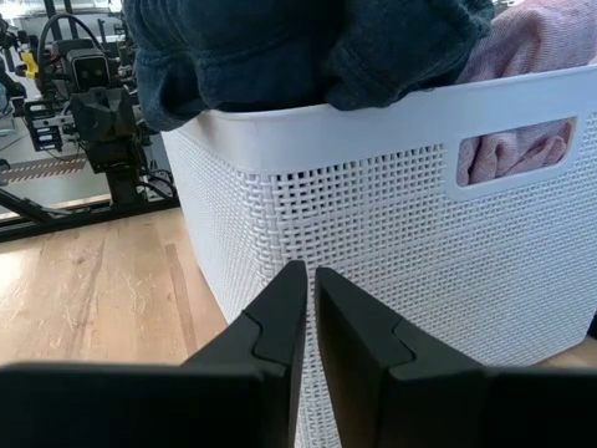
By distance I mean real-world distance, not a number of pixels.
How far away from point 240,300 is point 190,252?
11.48 inches

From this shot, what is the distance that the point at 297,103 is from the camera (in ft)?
0.522

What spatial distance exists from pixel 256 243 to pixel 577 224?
0.211 m

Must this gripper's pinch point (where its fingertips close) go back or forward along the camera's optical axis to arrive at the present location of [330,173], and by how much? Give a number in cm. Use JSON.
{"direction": "forward", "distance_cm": 6.5}

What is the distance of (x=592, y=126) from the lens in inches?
9.10

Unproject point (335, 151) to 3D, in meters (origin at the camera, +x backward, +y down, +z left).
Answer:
(-0.170, -0.030, -0.015)

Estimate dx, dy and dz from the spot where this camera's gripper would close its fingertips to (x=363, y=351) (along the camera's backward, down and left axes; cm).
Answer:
(4.0, 0.4, -0.9)

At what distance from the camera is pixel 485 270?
0.809 ft

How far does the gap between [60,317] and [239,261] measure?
0.301 meters

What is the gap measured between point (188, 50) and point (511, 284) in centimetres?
23.3

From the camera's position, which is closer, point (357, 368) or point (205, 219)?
point (357, 368)

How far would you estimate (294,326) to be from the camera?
0.071m

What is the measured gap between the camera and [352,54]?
14.0 cm

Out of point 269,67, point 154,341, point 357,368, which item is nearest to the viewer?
point 357,368

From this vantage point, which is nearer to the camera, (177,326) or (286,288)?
(286,288)

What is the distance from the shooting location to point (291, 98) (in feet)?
0.518

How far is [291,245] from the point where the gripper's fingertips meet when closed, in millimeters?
75

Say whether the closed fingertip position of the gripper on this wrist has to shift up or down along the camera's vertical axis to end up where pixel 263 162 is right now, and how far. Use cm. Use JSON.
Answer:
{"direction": "up", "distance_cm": 4.3}

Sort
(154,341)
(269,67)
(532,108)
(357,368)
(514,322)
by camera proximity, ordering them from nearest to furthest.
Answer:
1. (357,368)
2. (269,67)
3. (532,108)
4. (514,322)
5. (154,341)

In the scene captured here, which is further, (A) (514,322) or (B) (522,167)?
(A) (514,322)

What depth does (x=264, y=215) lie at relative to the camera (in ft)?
0.581

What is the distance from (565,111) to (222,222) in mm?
196

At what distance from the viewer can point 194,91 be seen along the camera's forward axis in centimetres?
18.1

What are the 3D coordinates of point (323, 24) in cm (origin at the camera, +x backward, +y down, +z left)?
(-14.6, -7.2, -0.9)

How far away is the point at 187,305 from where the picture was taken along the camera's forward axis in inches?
16.68

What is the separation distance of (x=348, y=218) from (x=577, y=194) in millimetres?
158

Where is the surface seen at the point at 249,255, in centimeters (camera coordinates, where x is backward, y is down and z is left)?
(-20.6, 1.6, 2.6)
